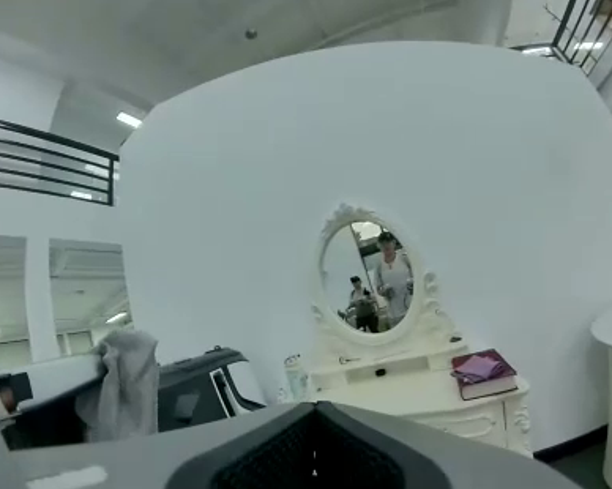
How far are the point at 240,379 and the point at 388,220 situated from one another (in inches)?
41.84

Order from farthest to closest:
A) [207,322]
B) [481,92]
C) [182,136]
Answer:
1. [182,136]
2. [207,322]
3. [481,92]

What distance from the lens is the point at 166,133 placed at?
208.1 cm

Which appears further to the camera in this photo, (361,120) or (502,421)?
(361,120)

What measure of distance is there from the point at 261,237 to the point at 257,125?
30.75 inches

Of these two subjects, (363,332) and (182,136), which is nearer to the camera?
(363,332)

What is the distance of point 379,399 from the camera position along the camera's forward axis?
756 mm

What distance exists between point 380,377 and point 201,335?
1.235 metres

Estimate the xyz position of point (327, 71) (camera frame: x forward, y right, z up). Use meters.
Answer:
(1.427, 0.124, 1.127)

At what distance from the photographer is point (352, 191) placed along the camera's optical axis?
1.217 m

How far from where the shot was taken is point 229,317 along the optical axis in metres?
1.427

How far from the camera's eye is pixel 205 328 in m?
1.507

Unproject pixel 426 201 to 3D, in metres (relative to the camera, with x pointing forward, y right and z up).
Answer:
(1.060, 0.563, 0.219)

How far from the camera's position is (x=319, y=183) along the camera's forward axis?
1301 millimetres

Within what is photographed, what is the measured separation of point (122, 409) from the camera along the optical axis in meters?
0.136

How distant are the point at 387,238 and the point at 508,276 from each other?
0.598m

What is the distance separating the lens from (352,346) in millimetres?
1093

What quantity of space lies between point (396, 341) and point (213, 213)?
4.534ft

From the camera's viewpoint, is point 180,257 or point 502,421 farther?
point 180,257

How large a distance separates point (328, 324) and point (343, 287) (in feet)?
0.669

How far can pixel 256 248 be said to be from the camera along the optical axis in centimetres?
140.9

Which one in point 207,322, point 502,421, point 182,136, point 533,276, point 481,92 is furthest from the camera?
point 182,136

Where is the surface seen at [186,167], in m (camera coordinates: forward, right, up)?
(1.819, -0.942, 0.631)
